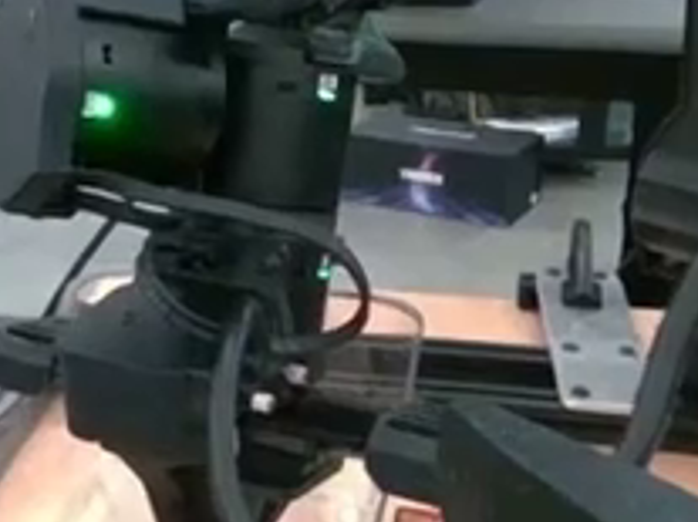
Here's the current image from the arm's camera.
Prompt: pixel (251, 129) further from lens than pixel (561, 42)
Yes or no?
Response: No

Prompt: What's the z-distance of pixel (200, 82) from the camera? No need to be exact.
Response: 33 centimeters, roughly.

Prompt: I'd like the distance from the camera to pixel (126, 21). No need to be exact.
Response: 31 centimeters, roughly.

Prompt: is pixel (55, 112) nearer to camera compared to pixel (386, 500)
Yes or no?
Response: Yes

